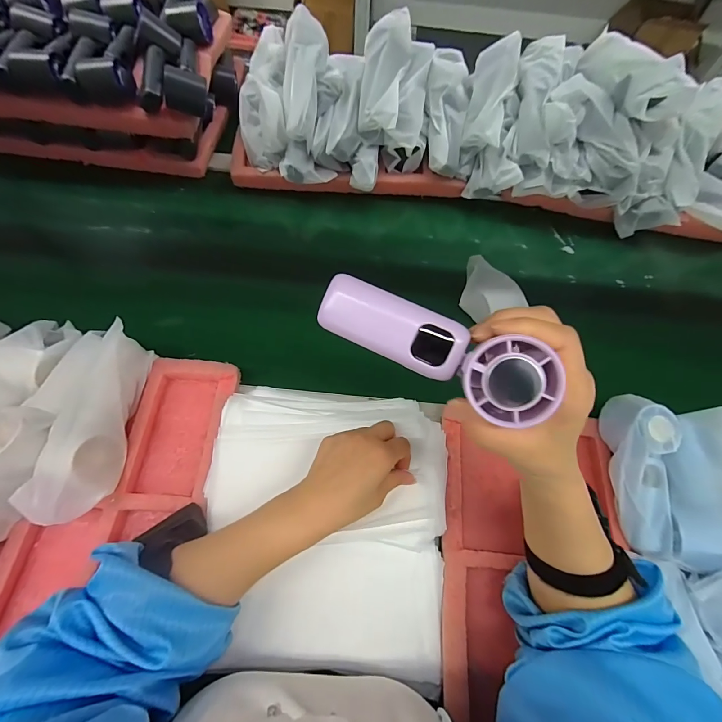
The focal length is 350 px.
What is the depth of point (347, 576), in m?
0.35
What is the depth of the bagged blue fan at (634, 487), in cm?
39.5
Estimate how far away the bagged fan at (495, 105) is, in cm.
57.0
